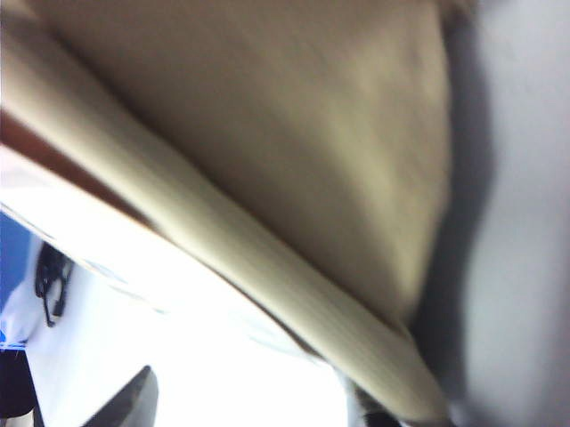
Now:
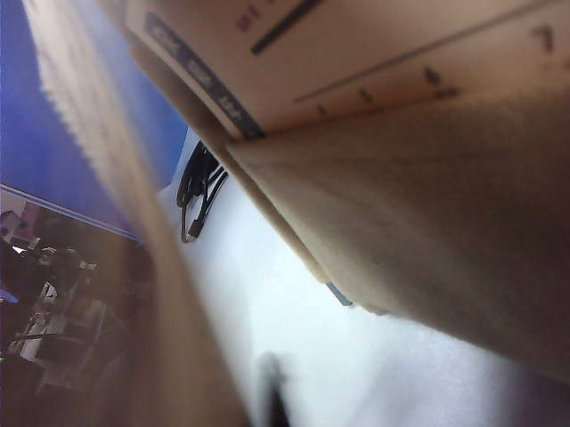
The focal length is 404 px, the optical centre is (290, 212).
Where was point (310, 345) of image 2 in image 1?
[156, 339]
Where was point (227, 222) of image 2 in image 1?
[87, 294]
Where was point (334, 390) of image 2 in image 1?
[172, 354]
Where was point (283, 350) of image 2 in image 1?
[141, 355]
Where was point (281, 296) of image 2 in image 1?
[135, 321]
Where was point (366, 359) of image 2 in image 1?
[185, 323]
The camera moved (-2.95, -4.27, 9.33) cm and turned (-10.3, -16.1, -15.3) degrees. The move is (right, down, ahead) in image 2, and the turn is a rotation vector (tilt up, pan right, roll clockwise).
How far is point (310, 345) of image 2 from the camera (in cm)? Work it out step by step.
Match in image 1: (156, 339)
Lens distortion: small
Corrected for the turn = (156, 339) rotated by (10.3, 16.1, 15.3) degrees = (259, 237)
Parallax in y = 237 − 345 = -108 px
Pixels from centre = 237 − 212 = 25 px
Depth = (focal length × move down − pixels from centre × move ahead) ÷ parallax = (404 × (-4.27) − 25 × 9.33) ÷ (-108) = (-1725.08 − 233.25) ÷ (-108) = -1958.33 ÷ (-108) = 18.1 cm
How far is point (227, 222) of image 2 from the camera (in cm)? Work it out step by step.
Match in image 1: (87, 294)
Lens distortion: small
Corrected for the turn = (87, 294) rotated by (10.3, 16.1, 15.3) degrees = (211, 180)
Parallax in y = 180 − 222 = -42 px
Pixels from centre = 180 − 212 = -32 px
Depth = (focal length × move down − pixels from centre × move ahead) ÷ parallax = (404 × (-4.27) − (-32) × 9.33) ÷ (-42) = (-1725.08 − (-298.56)) ÷ (-42) = -1426.52 ÷ (-42) = 34.0 cm
